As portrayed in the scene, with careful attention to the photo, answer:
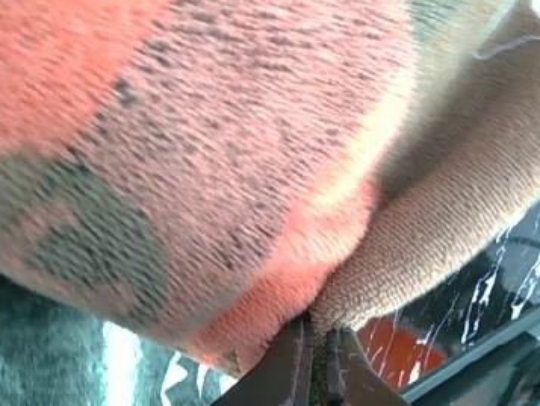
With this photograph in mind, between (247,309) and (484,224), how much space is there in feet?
0.201

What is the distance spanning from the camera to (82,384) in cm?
12.9

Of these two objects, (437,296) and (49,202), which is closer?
(49,202)

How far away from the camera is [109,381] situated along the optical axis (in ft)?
0.439

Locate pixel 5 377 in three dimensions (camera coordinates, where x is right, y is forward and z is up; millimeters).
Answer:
(-50, 115, -33)

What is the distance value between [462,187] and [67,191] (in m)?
0.091

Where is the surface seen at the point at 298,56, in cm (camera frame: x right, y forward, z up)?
(0.5, 10.5, 2.5)

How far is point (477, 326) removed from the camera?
295mm

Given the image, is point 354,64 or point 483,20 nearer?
point 354,64

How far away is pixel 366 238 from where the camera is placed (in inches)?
5.46

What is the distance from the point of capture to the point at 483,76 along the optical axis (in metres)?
0.146

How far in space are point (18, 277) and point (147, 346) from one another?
0.054 meters

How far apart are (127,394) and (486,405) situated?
307mm

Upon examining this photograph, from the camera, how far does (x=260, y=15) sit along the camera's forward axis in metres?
0.097

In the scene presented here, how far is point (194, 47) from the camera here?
91 mm

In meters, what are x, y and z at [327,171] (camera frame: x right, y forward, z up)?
(0.012, 0.122, 0.006)

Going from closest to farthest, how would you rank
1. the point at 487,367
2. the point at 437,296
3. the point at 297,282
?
the point at 297,282 → the point at 437,296 → the point at 487,367

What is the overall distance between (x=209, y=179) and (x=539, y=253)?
26.5 centimetres

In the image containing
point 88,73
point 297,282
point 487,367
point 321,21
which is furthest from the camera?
point 487,367

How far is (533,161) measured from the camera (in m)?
0.137

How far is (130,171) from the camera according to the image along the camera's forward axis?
91 mm

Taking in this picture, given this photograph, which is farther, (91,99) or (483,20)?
(483,20)

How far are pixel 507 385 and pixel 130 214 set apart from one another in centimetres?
36.8
